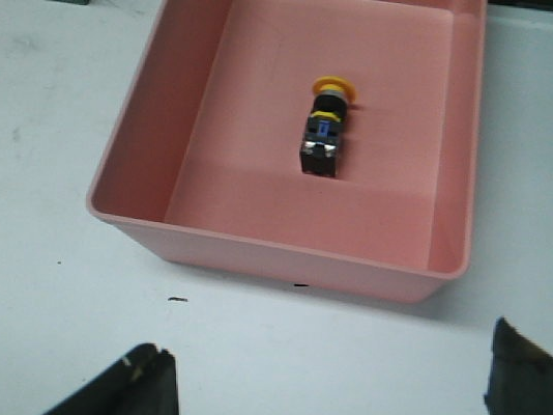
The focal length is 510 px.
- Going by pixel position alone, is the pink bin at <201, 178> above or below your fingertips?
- The pink bin at <201, 178> appears above the fingertips in the picture.
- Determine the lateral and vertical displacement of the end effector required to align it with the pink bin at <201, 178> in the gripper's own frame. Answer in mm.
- Move 106 millimetres to the left and 36 millimetres down.
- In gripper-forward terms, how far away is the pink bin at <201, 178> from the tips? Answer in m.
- 0.327 metres ahead.
